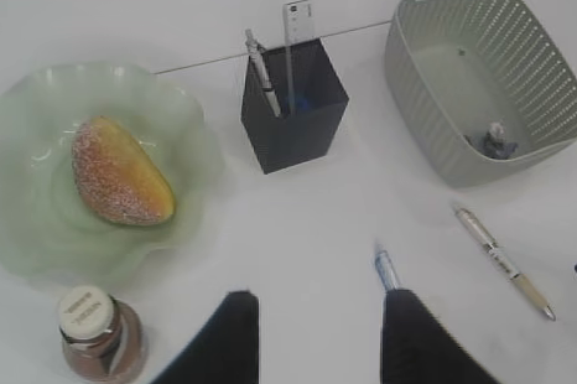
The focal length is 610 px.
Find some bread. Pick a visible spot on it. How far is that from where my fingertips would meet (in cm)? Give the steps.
Where the fingertips would meet: pixel (323, 334), depth ≈ 12.0 cm
Bread: pixel (120, 185), depth ≈ 52.8 cm
Ahead = object depth − fingertip depth = 52.8 − 12.0 = 40.8 cm
Right of the fingertips ≈ -16.7 cm
Down from the fingertips ≈ -2.2 cm
Distance = √(ahead² + right² + down²) = √(40.8² + (-16.7)² + (-2.2)²) = 44.1 cm
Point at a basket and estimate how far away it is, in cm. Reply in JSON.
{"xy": [473, 61], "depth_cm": 74.2}
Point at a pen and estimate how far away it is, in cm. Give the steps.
Location: (476, 228)
Edges: (454, 203), (553, 320)
Apparent size = √((553 − 454)² + (320 − 203)²) = 153 px
True size ≈ 15.0 cm
Depth = focal length × true size ÷ apparent size = 610 × 15.0 ÷ 153 = 59.8 cm
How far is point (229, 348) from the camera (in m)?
0.093
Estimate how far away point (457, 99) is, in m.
0.714
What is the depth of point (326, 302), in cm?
57.9
